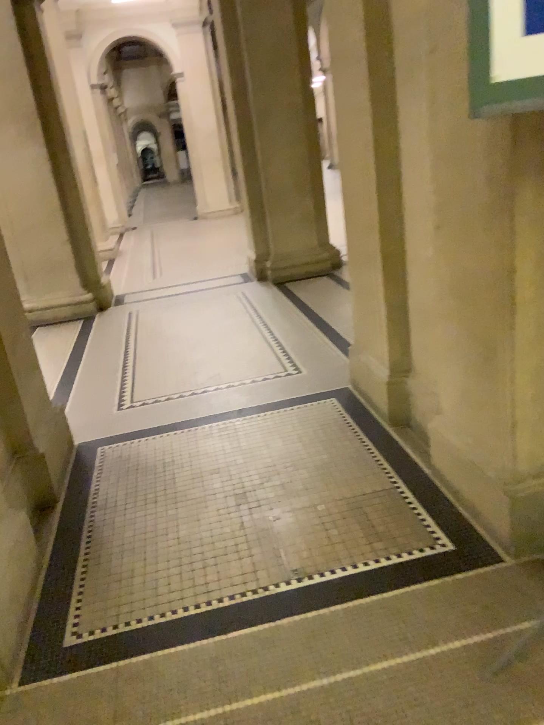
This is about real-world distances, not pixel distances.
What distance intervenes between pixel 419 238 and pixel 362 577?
138cm

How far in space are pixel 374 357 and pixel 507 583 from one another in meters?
1.49

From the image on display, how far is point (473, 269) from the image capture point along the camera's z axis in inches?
77.3

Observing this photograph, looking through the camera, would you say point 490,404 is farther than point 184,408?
No

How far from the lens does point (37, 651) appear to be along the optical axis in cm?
192

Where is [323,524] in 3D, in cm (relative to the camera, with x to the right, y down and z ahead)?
(21, 67, 236)

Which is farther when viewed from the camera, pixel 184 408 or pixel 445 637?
pixel 184 408

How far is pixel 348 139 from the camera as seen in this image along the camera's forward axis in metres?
2.83

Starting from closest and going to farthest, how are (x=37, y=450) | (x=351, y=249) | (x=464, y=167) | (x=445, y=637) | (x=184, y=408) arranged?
(x=445, y=637) → (x=464, y=167) → (x=37, y=450) → (x=351, y=249) → (x=184, y=408)

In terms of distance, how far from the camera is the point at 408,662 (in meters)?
1.69

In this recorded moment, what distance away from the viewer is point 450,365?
2.29 metres

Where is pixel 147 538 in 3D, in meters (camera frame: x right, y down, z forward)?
(-0.50, 0.74, 2.42)

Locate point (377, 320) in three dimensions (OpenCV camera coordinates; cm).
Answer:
(55, -18, 312)

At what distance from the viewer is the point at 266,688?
1675 mm

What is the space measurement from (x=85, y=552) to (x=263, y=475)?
832 mm

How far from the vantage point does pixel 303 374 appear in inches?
154

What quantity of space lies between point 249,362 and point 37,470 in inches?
71.5

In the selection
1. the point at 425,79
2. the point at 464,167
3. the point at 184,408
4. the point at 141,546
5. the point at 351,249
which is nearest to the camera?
the point at 464,167

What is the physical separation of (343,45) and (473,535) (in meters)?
2.19

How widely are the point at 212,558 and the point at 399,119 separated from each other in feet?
6.32

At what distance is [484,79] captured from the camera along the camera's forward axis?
128cm

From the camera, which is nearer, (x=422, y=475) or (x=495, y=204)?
(x=495, y=204)

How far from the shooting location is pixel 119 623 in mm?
1987
